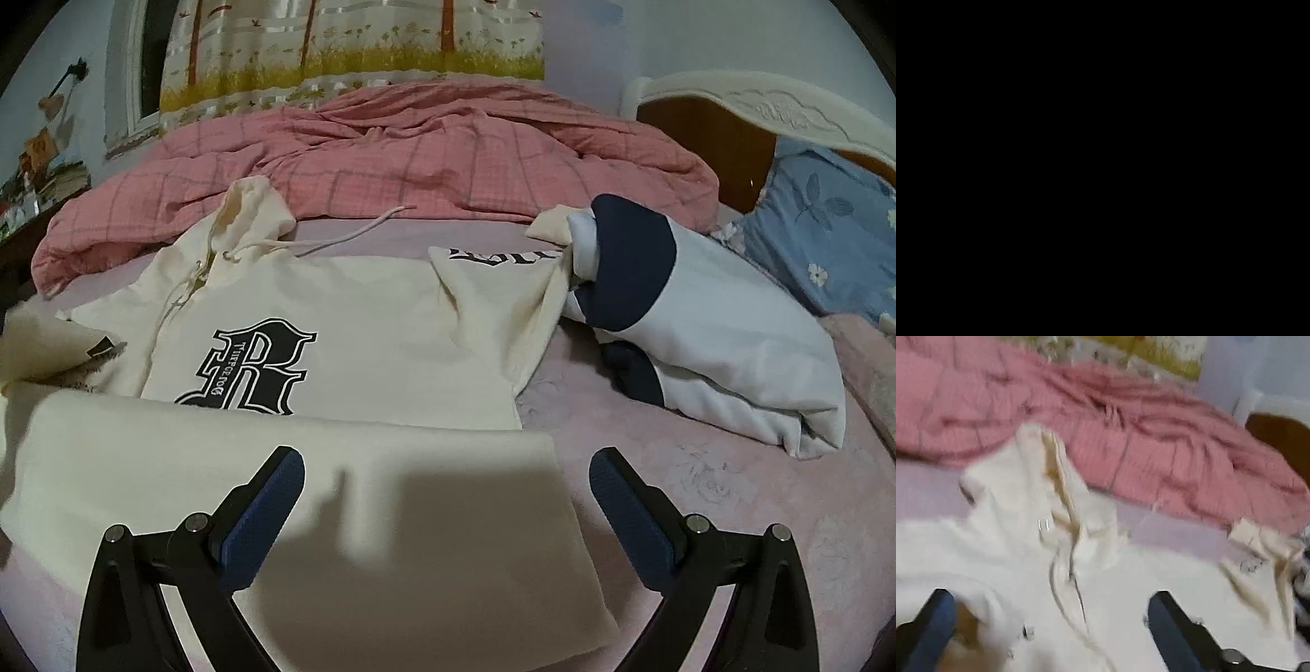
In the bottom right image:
Prompt: Nearer to camera: the point at column 1106, row 419, or the point at column 991, row 483?
Response: Going with the point at column 991, row 483.

Prompt: Between the point at column 904, row 495 and the point at column 960, row 364, which is at greater depth?
Response: I'd go with the point at column 960, row 364.

Prompt: Tell me the distance between the camera and the point at column 912, row 457.
Response: Looks like 450 mm.

Prompt: If you stretched a string from the point at column 995, row 569 straight to the point at column 907, row 437, how long would it be?
Response: I'd say 279 mm.

Prompt: Give the depth of the point at column 907, row 437 relative to the camera.
Response: About 397 mm.

Prompt: how far is the point at column 1106, row 419 from the point at column 960, row 364 in real life
Response: 375 mm or so.

Prompt: Please compute the straight-line distance between the point at column 912, row 457 and the point at column 904, row 495.
Response: roughly 130 mm

Prompt: From the camera, how far is the point at column 995, row 569?
Response: It's about 302 mm away.

